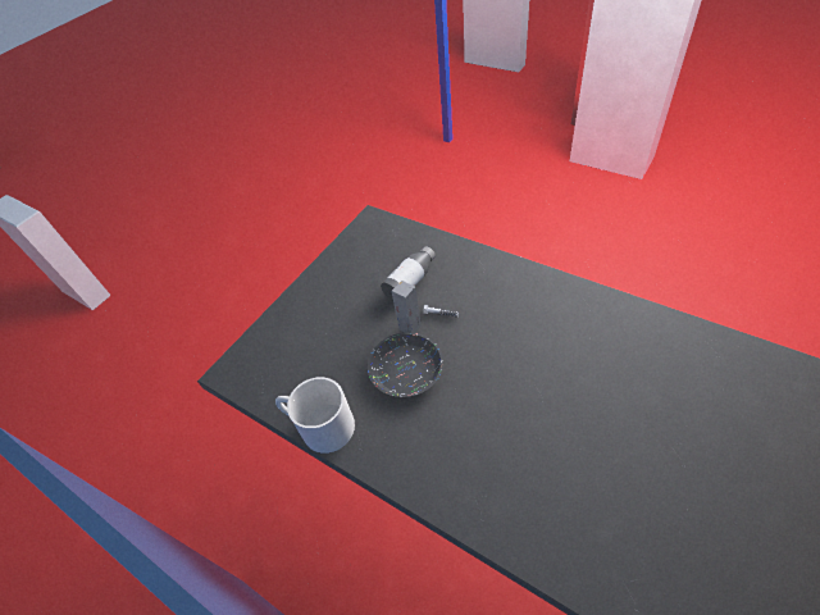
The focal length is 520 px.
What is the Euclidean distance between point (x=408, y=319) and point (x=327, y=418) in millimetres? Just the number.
218
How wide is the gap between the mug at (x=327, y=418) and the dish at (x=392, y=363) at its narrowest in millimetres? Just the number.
57
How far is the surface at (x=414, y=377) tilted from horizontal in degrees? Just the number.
0
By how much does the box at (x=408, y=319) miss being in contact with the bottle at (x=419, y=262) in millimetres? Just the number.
36
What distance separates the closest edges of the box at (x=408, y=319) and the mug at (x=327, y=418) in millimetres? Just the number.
180
